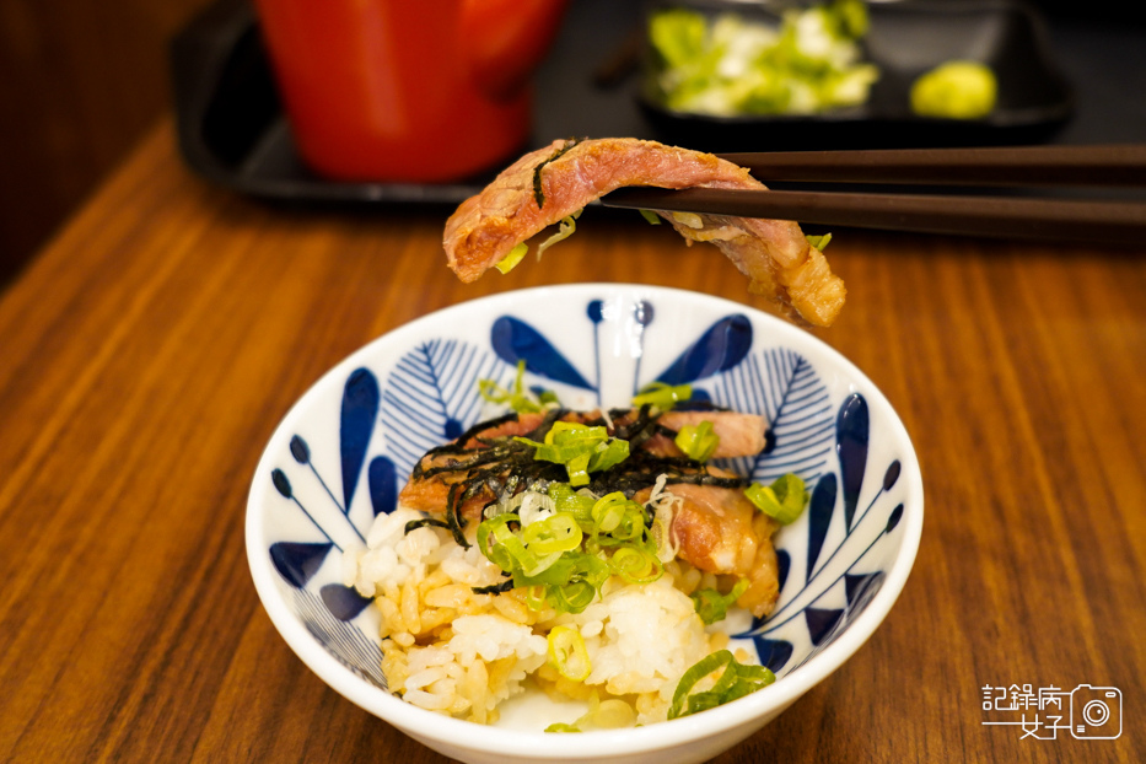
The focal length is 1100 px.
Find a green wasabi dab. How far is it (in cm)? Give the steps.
Location: (956, 91)
Edge pixels: (912, 97), (997, 86)
Size in pixels = sqrt((997 - 912)^2 + (97 - 86)^2) = 86 px
Actual size: about 2.7 cm
Depth = focal length * actual size / size in pixels = 1100 * 2.7 / 86 = 34.5 cm
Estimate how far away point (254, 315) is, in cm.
29.2
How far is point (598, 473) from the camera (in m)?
0.197
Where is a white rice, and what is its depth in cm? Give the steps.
Location: (512, 634)
Edge pixels: (343, 579), (744, 660)
Size in pixels = sqrt((744 - 343)^2 + (660 - 579)^2) = 409 px
Actual size: about 6.7 cm
Depth = focal length * actual size / size in pixels = 1100 * 6.7 / 409 = 18.0 cm
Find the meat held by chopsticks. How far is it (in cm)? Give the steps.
Location: (660, 167)
Edge pixels: (461, 204), (826, 259)
Size in pixels = sqrt((826 - 461)^2 + (259 - 204)^2) = 369 px
Actual size: about 6.1 cm
Depth = focal length * actual size / size in pixels = 1100 * 6.1 / 369 = 18.2 cm
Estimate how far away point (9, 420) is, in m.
0.257
